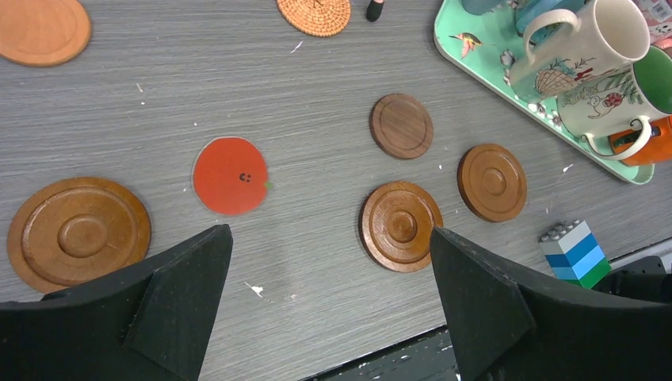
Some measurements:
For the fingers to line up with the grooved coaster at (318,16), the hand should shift 2 centimetres left.
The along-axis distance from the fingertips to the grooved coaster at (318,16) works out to 37 centimetres.
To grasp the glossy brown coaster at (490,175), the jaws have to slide right.
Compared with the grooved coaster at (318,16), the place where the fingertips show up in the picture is lower.
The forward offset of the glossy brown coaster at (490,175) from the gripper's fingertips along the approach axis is 24 centimetres.
